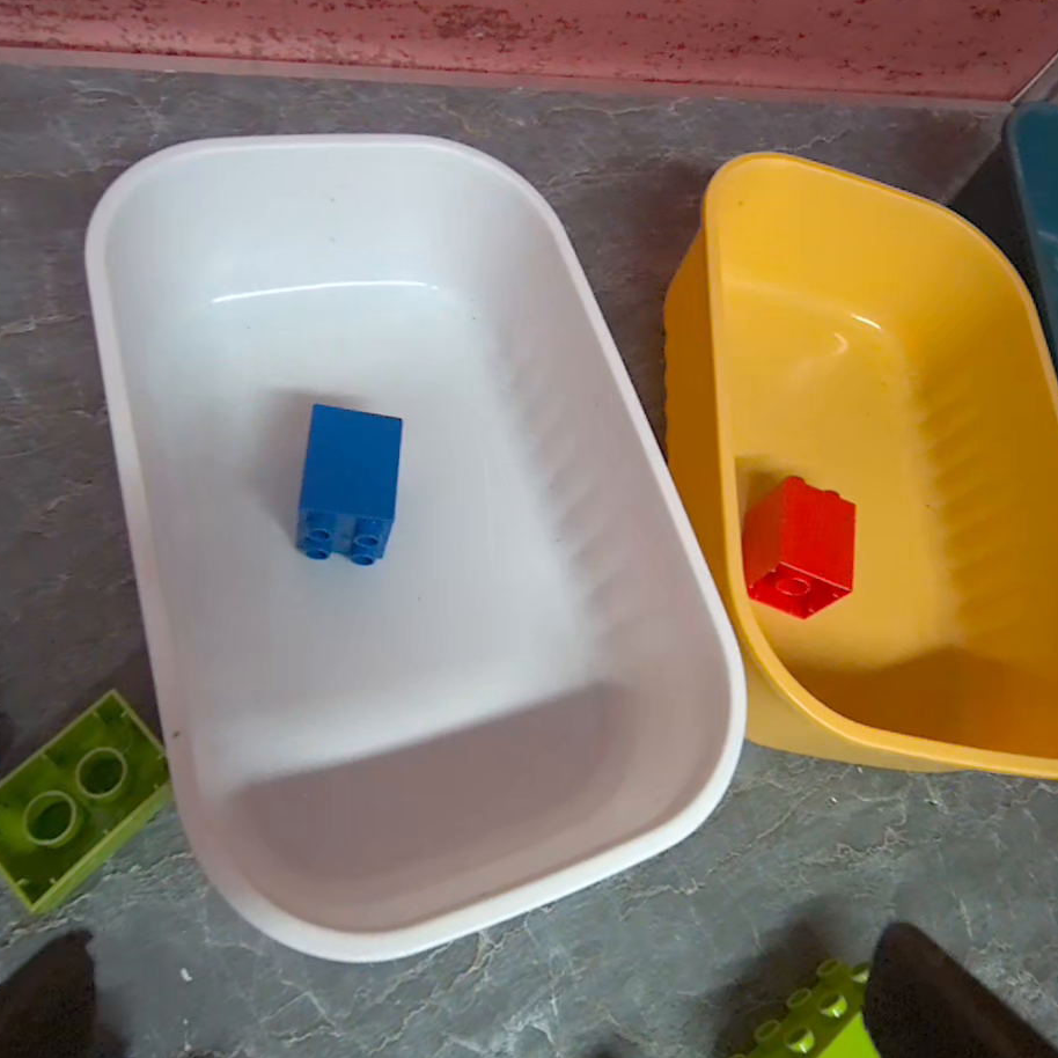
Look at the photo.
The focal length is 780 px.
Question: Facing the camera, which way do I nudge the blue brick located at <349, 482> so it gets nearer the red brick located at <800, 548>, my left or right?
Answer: left

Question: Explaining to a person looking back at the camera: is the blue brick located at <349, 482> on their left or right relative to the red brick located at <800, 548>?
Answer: right

